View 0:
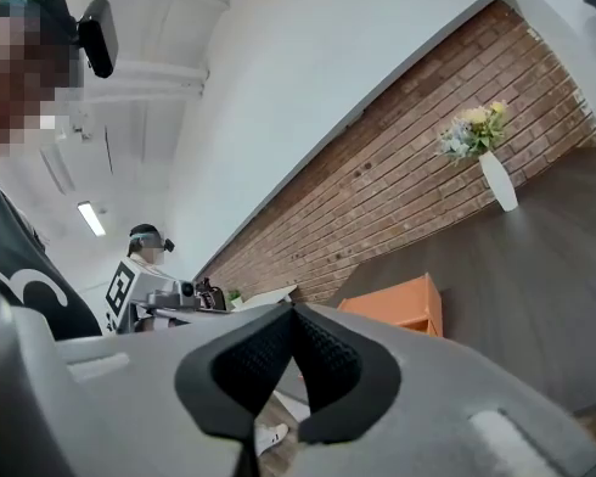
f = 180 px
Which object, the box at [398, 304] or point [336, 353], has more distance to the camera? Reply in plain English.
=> I think the box at [398, 304].
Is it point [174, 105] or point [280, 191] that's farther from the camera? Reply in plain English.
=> Point [174, 105], it's more distant.
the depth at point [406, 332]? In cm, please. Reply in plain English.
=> 7.3 cm, roughly.
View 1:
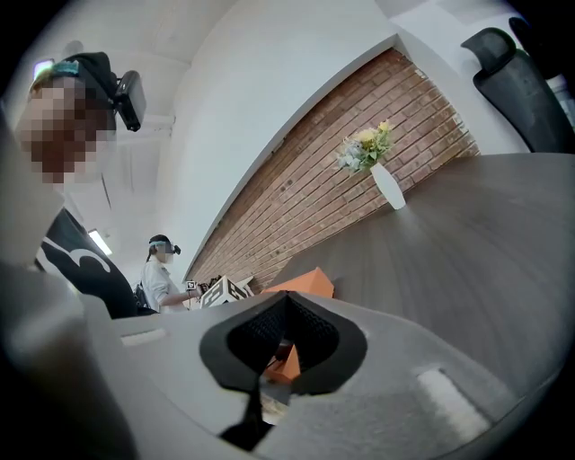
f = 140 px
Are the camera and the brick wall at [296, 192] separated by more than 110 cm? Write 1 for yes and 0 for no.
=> 0
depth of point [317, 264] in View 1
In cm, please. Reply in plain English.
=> Close to 58.8 cm.
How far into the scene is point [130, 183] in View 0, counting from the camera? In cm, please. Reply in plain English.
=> Point [130, 183] in View 0 sits about 222.6 cm away.
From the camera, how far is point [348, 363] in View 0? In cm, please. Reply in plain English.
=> Maybe 6.8 cm.
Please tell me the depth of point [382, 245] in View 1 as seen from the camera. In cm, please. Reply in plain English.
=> Around 36.6 cm.
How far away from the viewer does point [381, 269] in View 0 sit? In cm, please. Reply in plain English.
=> The camera is 76.8 cm from point [381, 269] in View 0.
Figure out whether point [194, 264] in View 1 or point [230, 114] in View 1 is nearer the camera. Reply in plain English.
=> Point [230, 114] in View 1 is the nearer one.
